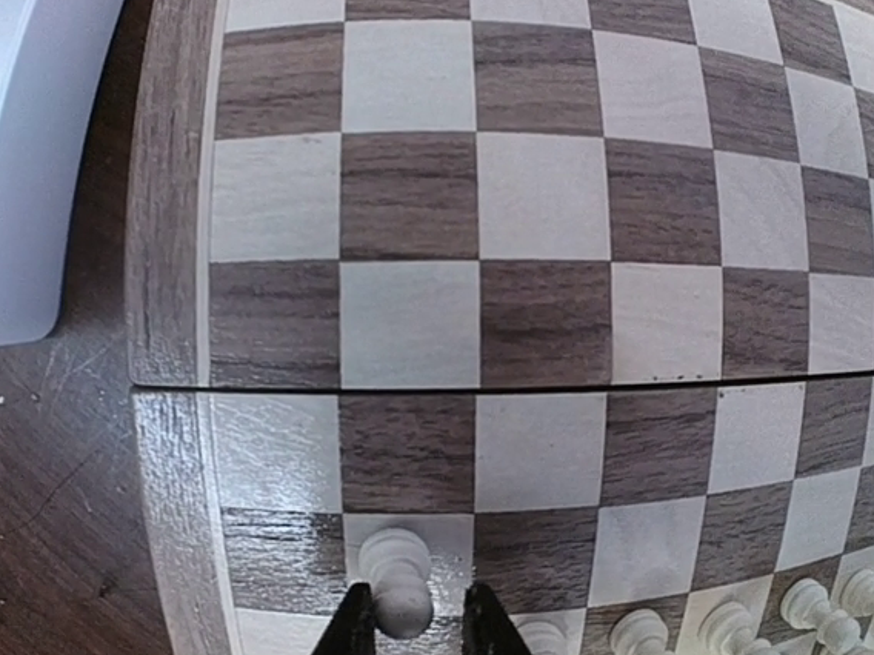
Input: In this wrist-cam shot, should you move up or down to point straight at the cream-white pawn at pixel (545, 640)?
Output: down
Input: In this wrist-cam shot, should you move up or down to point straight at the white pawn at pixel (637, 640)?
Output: down
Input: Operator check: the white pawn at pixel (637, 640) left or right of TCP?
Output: right
